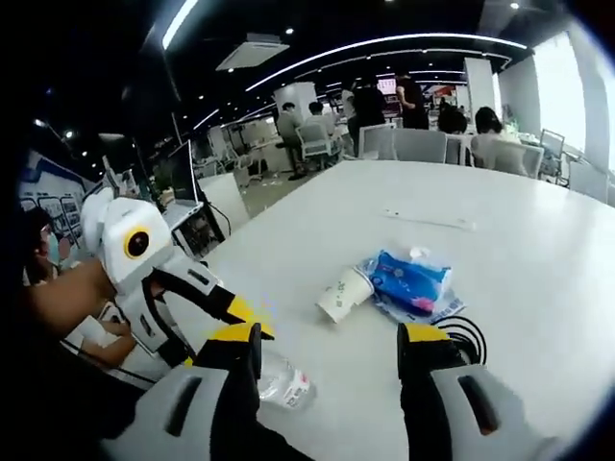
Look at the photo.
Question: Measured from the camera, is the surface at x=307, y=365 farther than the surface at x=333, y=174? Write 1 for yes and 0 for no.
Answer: 0

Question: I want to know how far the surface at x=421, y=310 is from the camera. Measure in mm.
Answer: approx. 293 mm

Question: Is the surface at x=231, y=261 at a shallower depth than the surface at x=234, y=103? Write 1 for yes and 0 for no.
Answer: 1

